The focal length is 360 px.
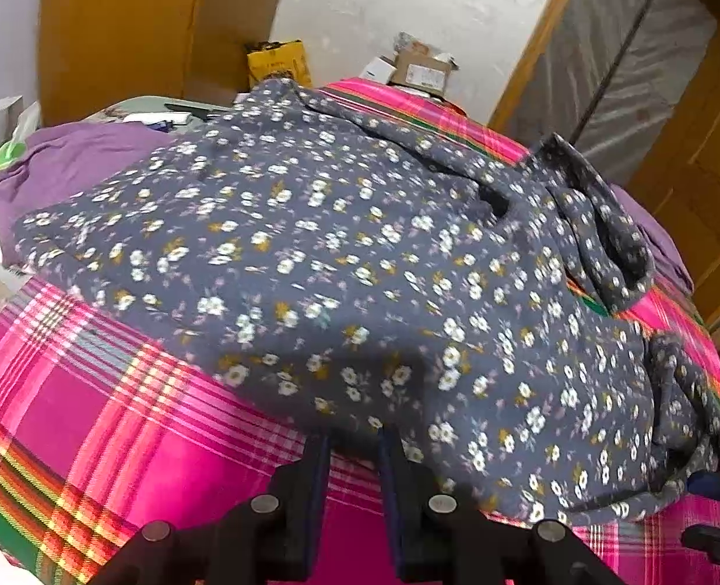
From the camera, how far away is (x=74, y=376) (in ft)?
0.36

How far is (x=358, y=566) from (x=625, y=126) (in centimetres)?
199.4

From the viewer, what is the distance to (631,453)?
6.20 inches

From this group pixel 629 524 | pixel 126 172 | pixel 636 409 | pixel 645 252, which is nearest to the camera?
pixel 629 524

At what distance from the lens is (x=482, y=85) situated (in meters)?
1.17

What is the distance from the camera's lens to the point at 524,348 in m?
0.19

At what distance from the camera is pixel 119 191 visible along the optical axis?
0.18 meters

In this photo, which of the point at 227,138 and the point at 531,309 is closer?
the point at 531,309

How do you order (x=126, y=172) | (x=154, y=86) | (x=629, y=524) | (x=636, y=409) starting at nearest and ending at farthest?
(x=629, y=524)
(x=636, y=409)
(x=126, y=172)
(x=154, y=86)

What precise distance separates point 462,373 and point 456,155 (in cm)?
20.9

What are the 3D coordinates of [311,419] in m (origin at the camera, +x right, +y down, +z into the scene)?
(-0.019, 0.049, 0.131)

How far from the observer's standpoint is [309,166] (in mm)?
258

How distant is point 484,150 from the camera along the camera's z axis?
1.551 feet

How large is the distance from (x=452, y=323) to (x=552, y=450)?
0.284 ft

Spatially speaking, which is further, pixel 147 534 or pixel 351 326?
pixel 351 326

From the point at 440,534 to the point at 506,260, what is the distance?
19.0cm

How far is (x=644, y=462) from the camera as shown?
15.5 centimetres

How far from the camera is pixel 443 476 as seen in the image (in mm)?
128

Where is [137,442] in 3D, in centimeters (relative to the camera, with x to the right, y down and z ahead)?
(-8.3, 5.3, 10.5)

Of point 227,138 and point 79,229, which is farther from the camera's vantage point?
point 227,138

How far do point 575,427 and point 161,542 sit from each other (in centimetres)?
19.5

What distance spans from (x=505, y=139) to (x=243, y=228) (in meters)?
0.59

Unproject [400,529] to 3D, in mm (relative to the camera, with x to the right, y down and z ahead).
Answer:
(9, 53, 67)
